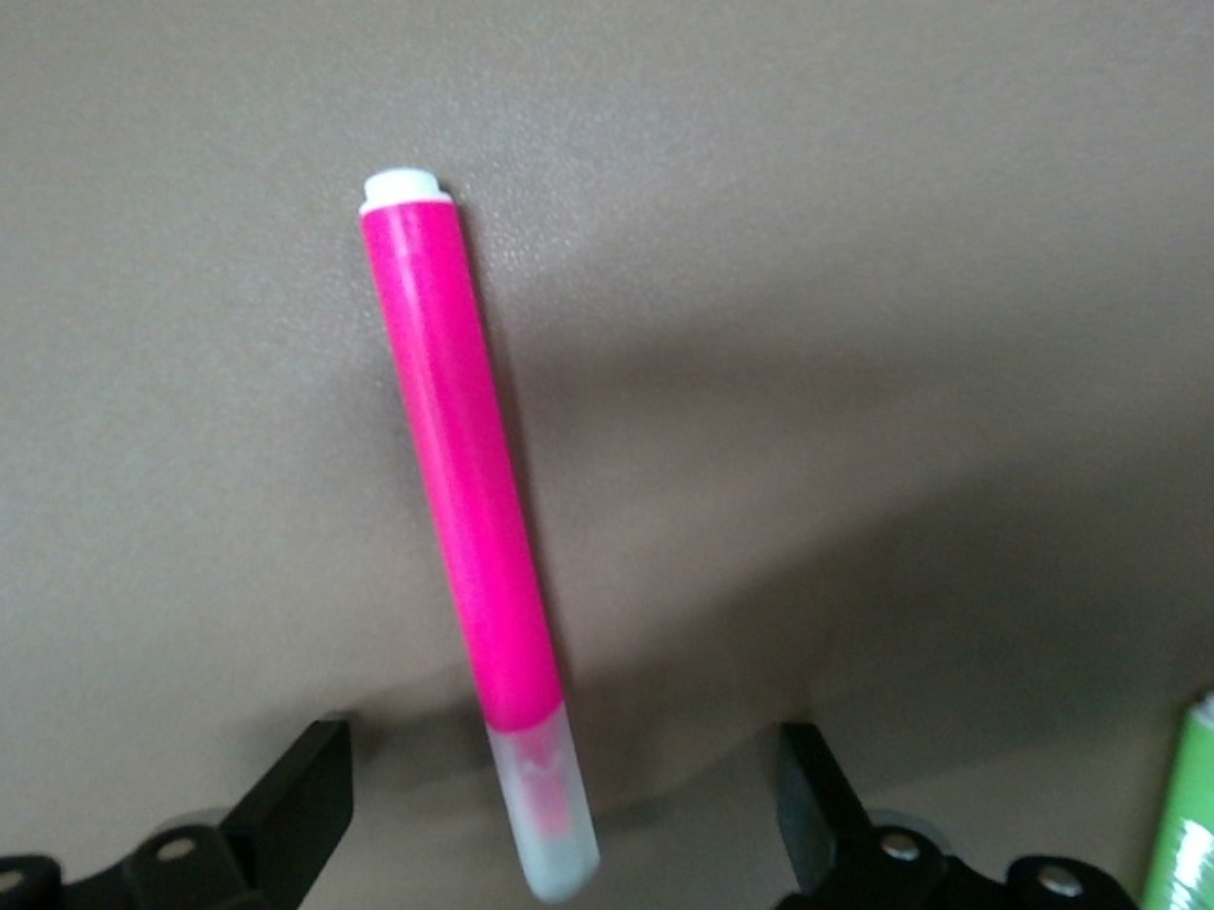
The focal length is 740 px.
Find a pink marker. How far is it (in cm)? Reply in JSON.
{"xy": [410, 218], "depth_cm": 11.3}
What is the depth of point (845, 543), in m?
0.134
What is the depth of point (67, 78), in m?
0.118
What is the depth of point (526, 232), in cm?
12.3
